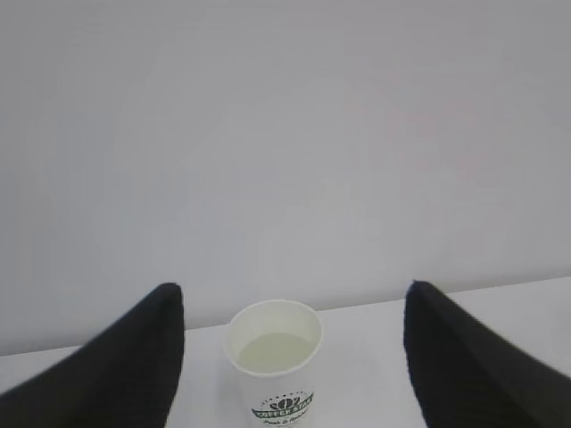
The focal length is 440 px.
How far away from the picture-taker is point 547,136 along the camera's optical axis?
51.1 cm

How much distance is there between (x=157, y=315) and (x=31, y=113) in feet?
1.319

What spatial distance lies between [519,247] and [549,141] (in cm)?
15.5

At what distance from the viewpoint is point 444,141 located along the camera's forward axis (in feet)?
1.626

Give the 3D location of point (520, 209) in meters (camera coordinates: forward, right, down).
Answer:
(0.561, 0.298, 0.012)

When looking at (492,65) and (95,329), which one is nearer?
(492,65)

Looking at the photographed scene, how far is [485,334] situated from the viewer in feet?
0.283

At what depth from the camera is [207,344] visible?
53.7 cm

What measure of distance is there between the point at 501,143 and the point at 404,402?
0.999ft

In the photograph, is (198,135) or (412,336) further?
(198,135)

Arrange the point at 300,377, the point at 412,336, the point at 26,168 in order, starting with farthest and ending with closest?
the point at 26,168, the point at 300,377, the point at 412,336

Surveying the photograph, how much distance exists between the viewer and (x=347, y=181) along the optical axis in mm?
506

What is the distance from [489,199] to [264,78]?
31.9 centimetres

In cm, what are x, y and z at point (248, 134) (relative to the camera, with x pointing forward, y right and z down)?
(45.9, -3.9, -6.9)

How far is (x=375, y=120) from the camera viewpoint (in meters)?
0.471

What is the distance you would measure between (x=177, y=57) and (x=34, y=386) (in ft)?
1.252

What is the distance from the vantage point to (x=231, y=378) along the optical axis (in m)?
0.489

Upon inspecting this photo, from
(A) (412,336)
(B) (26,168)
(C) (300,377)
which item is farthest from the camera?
(B) (26,168)

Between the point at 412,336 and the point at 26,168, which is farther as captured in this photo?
the point at 26,168

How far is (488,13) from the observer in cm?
42.9

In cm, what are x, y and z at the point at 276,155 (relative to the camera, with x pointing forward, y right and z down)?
(47.6, -1.0, -4.8)

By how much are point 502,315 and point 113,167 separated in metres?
0.491

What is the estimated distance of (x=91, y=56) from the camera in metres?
0.401
